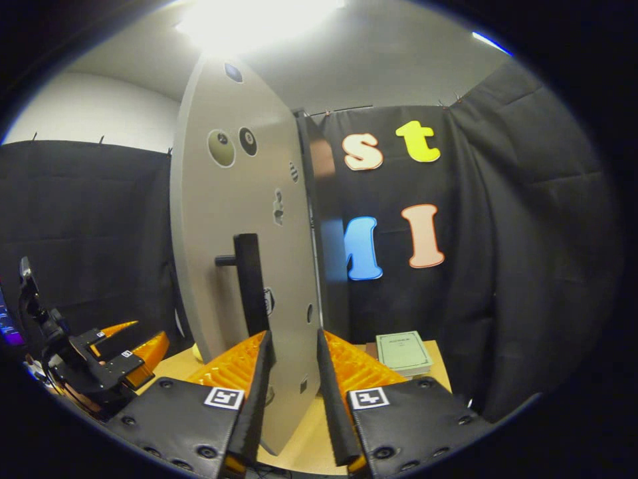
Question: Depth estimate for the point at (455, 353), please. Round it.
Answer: 0.72m

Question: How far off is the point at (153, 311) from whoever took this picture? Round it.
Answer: 0.81m

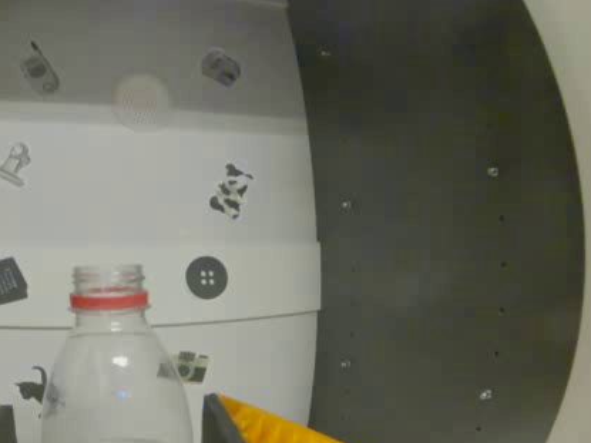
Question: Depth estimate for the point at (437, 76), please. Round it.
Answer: 0.33m

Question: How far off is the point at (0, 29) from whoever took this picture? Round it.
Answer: 0.34m

